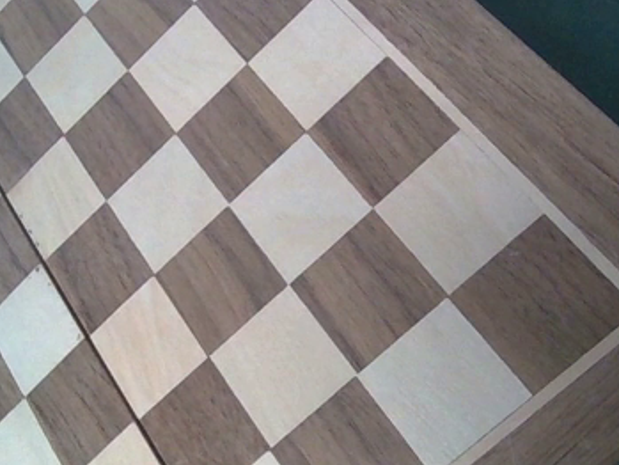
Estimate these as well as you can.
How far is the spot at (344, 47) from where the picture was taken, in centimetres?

19.5 centimetres

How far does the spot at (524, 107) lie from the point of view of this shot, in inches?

6.8 inches

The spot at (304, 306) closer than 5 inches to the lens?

no

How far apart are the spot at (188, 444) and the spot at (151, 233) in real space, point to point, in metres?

0.062 metres

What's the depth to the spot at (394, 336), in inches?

6.7 inches

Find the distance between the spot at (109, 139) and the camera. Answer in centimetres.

21.9 centimetres

